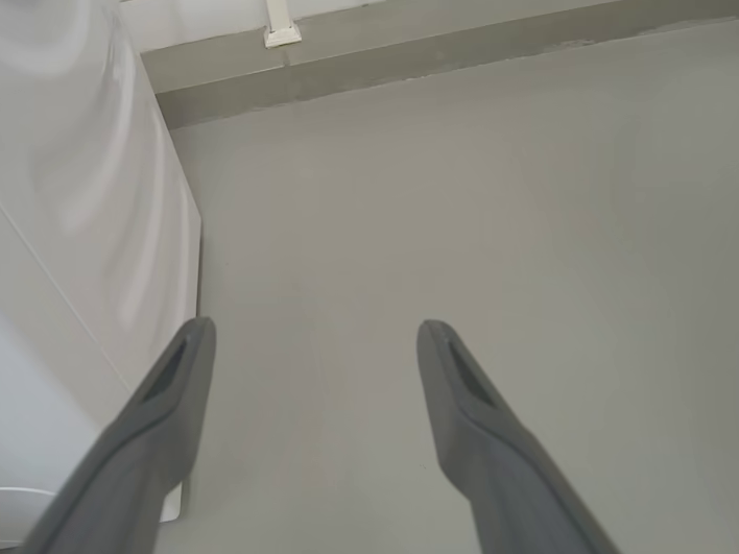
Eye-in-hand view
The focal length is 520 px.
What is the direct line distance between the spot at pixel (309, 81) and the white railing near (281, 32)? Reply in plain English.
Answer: Close to 137 millimeters.
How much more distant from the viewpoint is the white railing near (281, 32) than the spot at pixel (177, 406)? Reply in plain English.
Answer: 959 millimeters behind.
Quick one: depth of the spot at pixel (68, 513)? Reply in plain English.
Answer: It's 60 millimeters away.
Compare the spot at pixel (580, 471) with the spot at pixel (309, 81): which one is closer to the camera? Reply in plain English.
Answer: Closer: the spot at pixel (580, 471)
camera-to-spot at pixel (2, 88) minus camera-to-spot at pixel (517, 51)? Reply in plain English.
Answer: Just about -781 millimeters.
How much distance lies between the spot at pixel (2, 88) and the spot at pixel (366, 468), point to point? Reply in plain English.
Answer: Roughly 413 millimeters.
